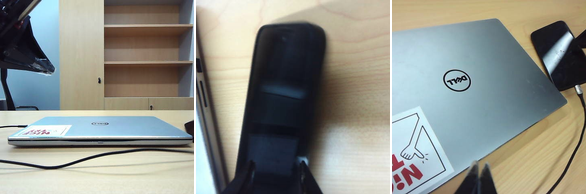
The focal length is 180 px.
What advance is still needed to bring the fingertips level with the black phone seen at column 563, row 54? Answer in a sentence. In the pointing direction, the distance still to close between the jaws and the black phone seen at column 563, row 54 is 0.313 metres.
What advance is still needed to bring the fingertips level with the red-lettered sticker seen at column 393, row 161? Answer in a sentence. In the pointing direction, the distance still to close between the jaws and the red-lettered sticker seen at column 393, row 161 is 0.068 metres.
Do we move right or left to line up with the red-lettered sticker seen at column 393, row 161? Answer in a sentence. The red-lettered sticker seen at column 393, row 161 is positioned to the gripper's left.
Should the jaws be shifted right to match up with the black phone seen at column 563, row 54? Yep
